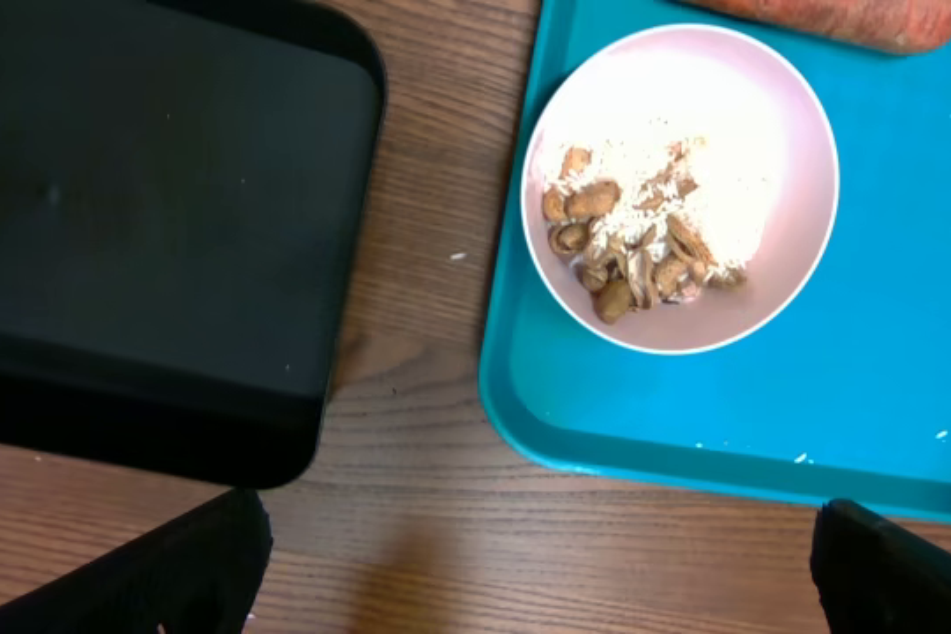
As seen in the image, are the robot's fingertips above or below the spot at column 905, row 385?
below

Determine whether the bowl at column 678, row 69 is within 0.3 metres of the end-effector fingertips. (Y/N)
Y

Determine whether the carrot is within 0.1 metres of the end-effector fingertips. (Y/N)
N

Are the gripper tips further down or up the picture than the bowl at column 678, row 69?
down

